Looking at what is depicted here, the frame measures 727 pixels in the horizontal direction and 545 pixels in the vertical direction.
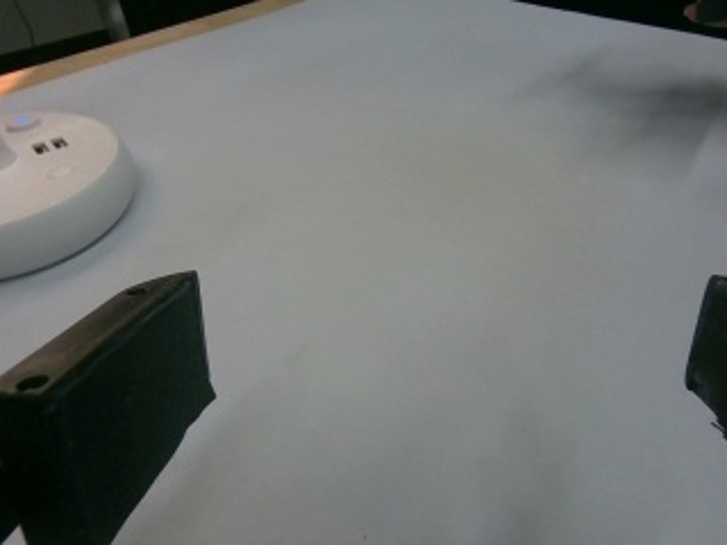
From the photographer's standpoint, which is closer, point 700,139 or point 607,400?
point 607,400

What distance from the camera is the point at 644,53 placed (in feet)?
1.450

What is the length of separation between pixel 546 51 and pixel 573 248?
28.9 centimetres

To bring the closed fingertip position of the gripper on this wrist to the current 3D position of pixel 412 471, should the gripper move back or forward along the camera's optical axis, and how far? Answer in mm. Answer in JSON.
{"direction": "forward", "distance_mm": 48}

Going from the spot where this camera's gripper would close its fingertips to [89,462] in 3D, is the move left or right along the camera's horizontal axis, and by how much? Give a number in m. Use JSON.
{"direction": "left", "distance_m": 0.053}

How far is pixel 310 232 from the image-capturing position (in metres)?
0.253

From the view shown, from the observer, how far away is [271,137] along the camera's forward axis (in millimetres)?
326

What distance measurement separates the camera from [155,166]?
30.0 centimetres

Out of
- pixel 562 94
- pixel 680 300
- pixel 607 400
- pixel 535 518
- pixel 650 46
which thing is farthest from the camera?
pixel 650 46

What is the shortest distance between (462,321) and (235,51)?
13.94 inches

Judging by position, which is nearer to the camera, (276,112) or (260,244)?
(260,244)

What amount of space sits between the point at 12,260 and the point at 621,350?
261mm

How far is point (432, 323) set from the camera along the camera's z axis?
20.6cm

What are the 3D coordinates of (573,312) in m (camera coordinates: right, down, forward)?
(0.092, 0.017, 0.209)

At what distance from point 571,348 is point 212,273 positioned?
16.1 cm

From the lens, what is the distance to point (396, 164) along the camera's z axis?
30.0 cm

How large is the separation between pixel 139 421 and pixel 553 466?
0.441 feet

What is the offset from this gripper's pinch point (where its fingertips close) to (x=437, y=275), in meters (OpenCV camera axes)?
(0.016, -0.006, 0.115)

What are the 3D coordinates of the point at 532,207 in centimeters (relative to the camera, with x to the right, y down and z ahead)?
(9.3, -3.6, 26.5)

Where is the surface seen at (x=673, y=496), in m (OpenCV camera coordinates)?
(0.100, 0.072, 0.150)

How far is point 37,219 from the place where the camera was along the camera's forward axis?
22.3 cm

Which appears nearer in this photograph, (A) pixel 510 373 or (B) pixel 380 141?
(A) pixel 510 373

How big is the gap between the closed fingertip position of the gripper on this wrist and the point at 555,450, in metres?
0.088

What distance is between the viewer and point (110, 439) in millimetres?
70

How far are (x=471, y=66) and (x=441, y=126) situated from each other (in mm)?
114

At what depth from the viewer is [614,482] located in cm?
15.4

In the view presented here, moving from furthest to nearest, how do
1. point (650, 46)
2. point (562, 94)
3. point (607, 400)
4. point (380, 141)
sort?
1. point (650, 46)
2. point (562, 94)
3. point (380, 141)
4. point (607, 400)
